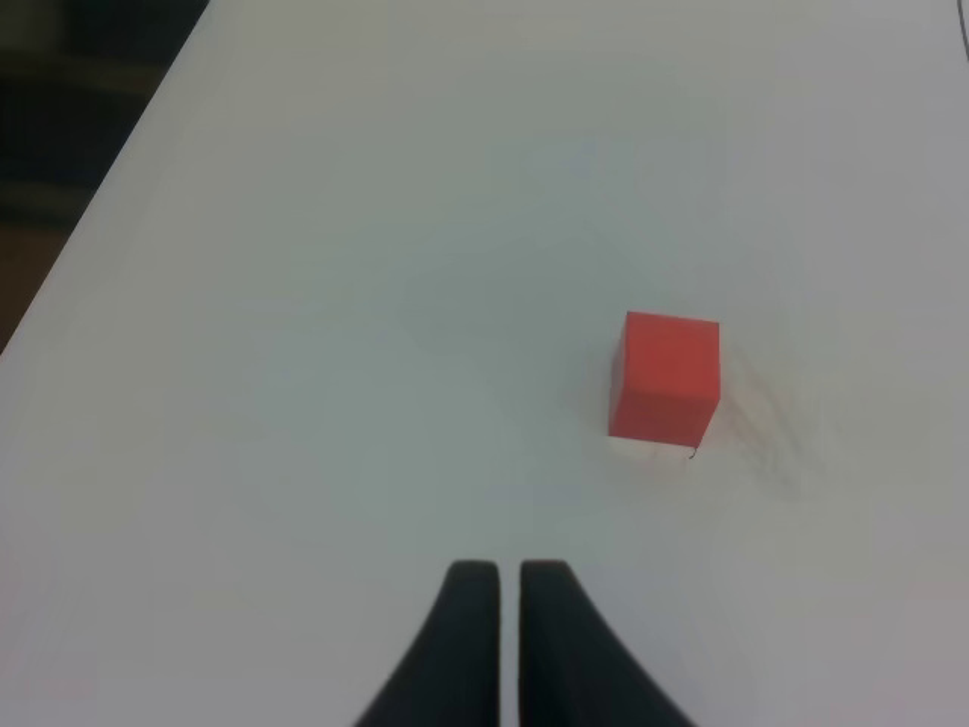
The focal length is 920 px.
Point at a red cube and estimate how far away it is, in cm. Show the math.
Location: (665, 380)
Opposite edges: (659, 442), (675, 316)
Apparent span = √((675 - 659)² + (442 - 316)²) = 127 px
True span ≈ 5.3 cm
Distance = focal length × true span / apparent span = 920 × 5.3 / 127 = 38.4 cm
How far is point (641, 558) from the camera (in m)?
0.354
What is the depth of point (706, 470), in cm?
37.9
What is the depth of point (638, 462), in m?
0.380
